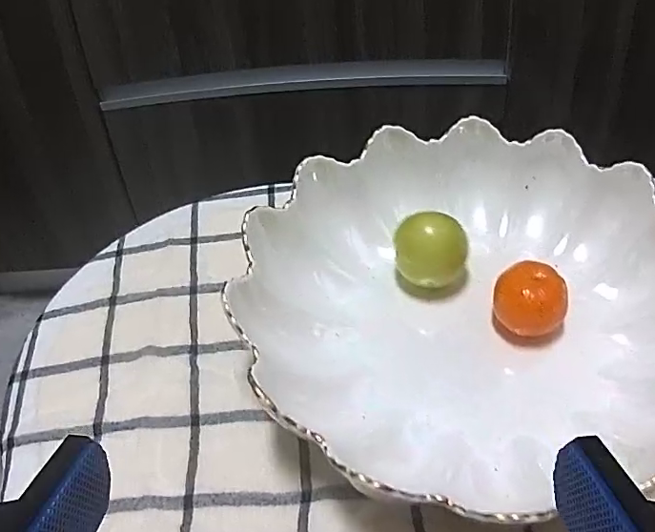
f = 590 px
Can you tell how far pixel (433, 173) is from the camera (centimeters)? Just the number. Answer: 40.8
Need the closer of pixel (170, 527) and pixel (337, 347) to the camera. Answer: pixel (170, 527)
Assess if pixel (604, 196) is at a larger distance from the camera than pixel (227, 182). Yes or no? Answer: No
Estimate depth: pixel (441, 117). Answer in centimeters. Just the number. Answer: 81.3
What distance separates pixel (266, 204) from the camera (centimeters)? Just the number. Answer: 46.8
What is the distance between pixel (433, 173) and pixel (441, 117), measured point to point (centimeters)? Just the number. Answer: 44.0
